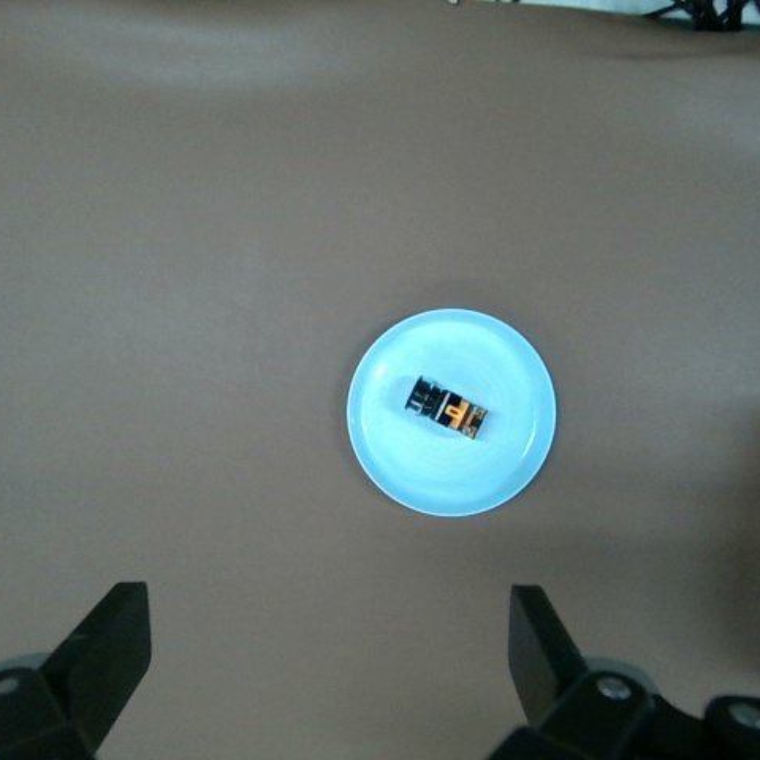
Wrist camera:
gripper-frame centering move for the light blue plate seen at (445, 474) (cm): right 8.1 and down 5.2
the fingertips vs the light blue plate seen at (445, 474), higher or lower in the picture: lower
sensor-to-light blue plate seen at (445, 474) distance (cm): 56.2
